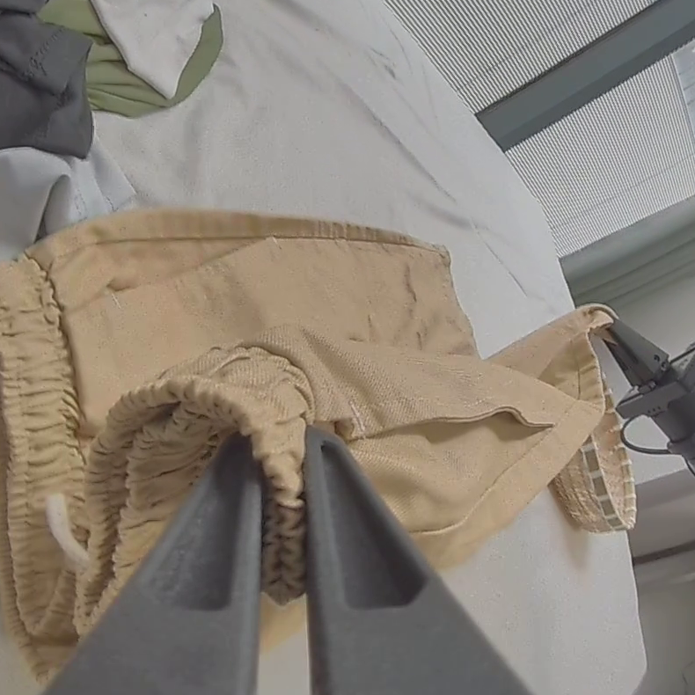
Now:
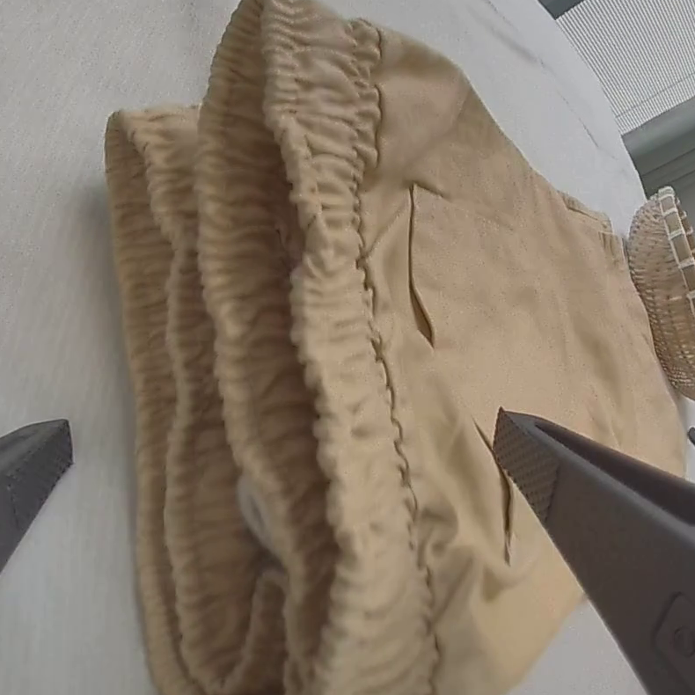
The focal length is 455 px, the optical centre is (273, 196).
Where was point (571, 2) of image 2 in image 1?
[524, 135]
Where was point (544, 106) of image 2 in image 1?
[471, 272]
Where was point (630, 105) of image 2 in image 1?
[576, 227]
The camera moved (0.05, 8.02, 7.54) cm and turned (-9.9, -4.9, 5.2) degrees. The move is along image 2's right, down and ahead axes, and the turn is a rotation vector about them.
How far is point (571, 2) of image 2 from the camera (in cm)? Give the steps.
Match in image 1: (524, 135)
Lens distortion: too large to triangulate
Depth ≈ 113.7 cm
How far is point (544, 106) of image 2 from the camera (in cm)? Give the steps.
Match in image 1: (471, 272)
Lens distortion: too large to triangulate
Depth ≈ 46.8 cm
